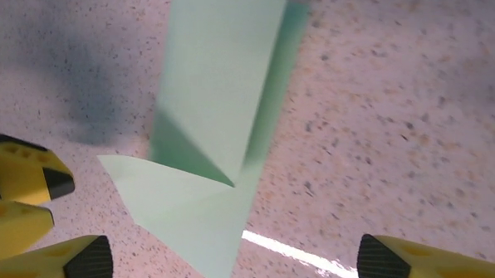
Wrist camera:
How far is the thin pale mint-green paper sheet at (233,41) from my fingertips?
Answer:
About 13.4 centimeters straight-line.
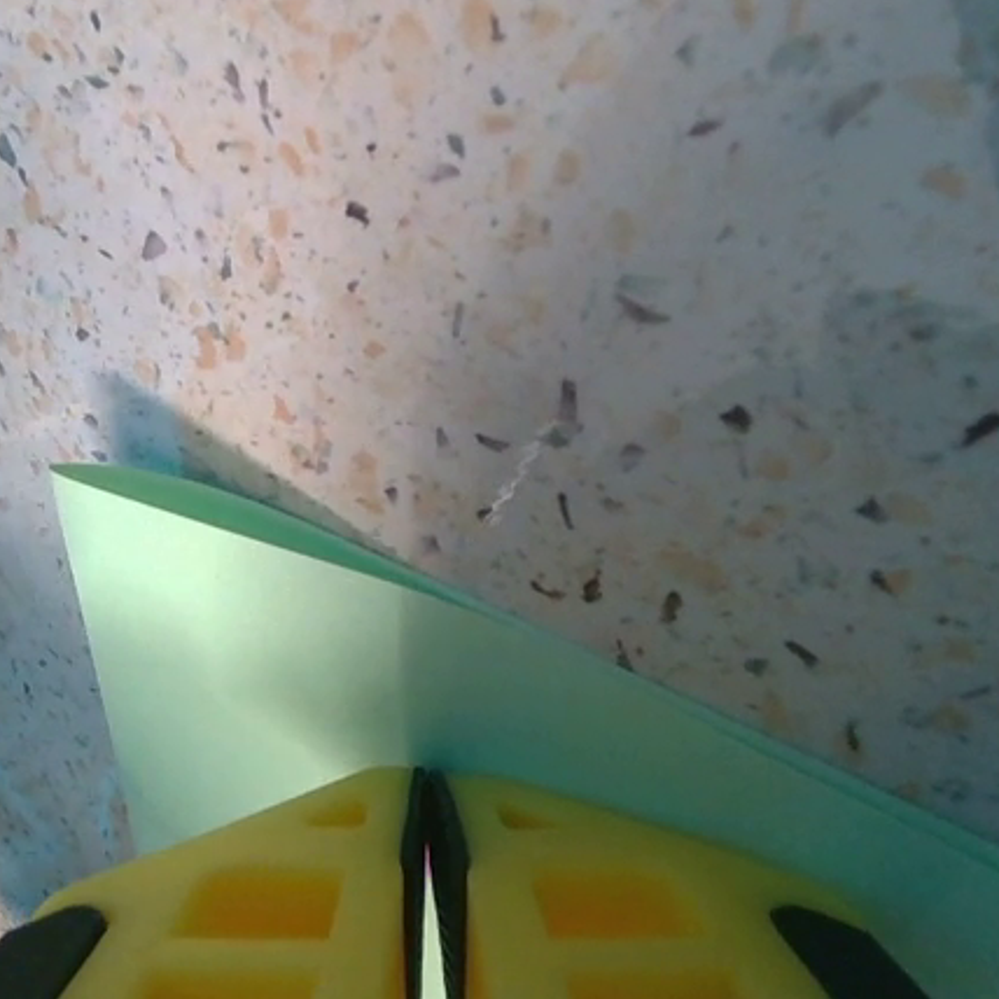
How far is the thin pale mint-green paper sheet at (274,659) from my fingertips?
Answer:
About 2.3 centimeters straight-line.
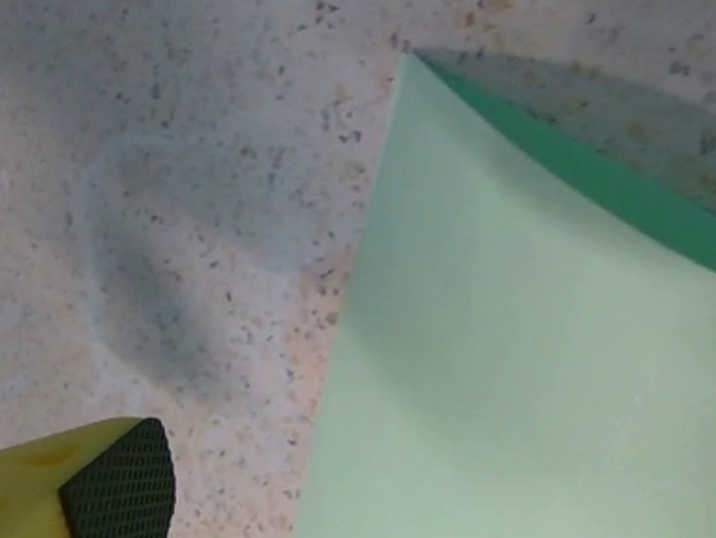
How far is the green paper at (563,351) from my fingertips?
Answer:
About 3.3 centimeters straight-line.
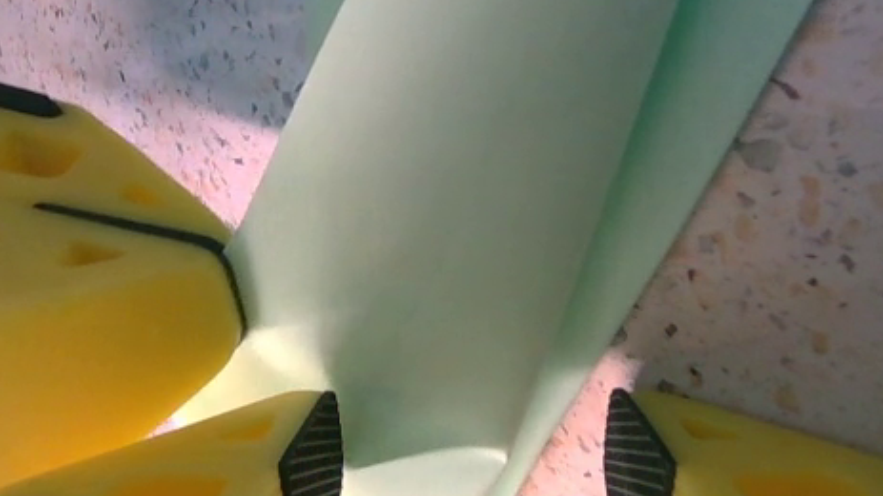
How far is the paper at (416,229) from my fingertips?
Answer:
About 2.6 centimeters straight-line.
